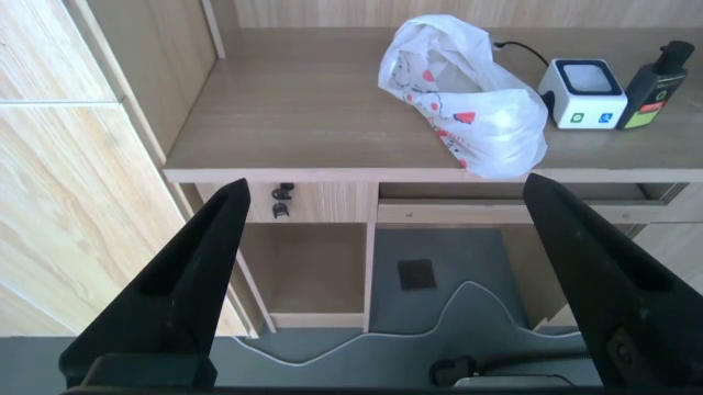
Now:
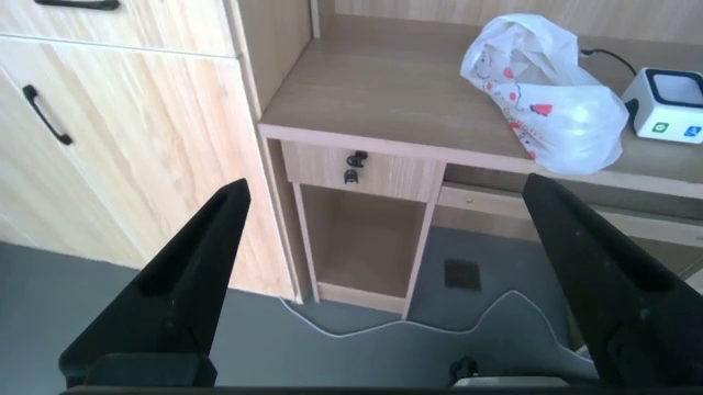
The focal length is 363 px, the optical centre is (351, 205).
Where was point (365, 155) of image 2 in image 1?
[291, 186]
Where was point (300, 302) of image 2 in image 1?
[255, 336]
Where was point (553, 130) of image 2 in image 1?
[479, 137]
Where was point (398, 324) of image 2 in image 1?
[361, 338]
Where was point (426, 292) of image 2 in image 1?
[384, 299]
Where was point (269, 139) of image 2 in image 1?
[182, 184]
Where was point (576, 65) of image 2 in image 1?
[491, 61]
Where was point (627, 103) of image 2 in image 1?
[544, 96]
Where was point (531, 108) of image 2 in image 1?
[454, 116]
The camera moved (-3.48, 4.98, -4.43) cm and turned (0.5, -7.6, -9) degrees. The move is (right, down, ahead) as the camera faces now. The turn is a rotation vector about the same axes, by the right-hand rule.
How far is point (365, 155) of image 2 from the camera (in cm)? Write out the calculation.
Match in image 1: (291, 186)
Lens distortion: small
Corrected for the turn = (291, 186) rotated by (-0.5, 7.6, 9) degrees = (343, 184)
Parallax in y = 184 - 155 = 29 px
Pixels from centre = 184 - 205 = -21 px
Depth = (focal length * move down - pixels from centre * move ahead) / parallax = (363 * 4.98 - (-21) * (-4.43)) / 29 = (1807.74 - 93.03) / 29 = 1714.71 / 29 = 59.1 cm
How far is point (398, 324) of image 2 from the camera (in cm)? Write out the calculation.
Match in image 1: (361, 338)
Lens distortion: small
Corrected for the turn = (361, 338) rotated by (-0.5, 7.6, 9) degrees = (388, 347)
Parallax in y = 347 - 324 = 23 px
Pixels from centre = 347 - 205 = 142 px
Depth = (focal length * move down - pixels from centre * move ahead) / parallax = (363 * 4.98 - 142 * (-4.43)) / 23 = (1807.74 - (-629.06)) / 23 = 2436.8 / 23 = 105.9 cm
